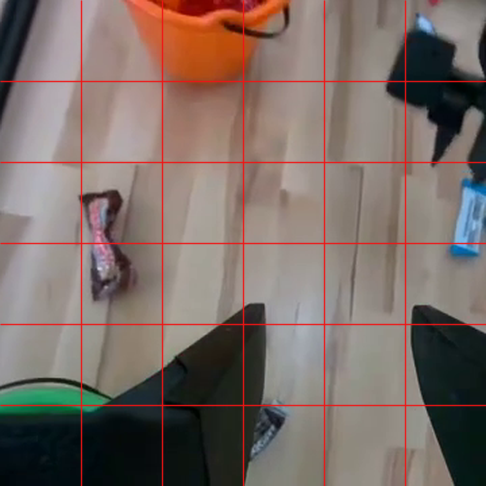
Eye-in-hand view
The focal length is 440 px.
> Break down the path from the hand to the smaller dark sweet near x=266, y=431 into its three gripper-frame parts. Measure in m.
0.041 meters to the left, 0.227 meters down and 0.208 meters forward in the hand's frame.
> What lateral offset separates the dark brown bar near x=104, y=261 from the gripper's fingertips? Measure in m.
My estimate is 0.181 meters to the left.
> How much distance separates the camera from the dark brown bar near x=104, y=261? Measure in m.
0.377 meters from the camera.
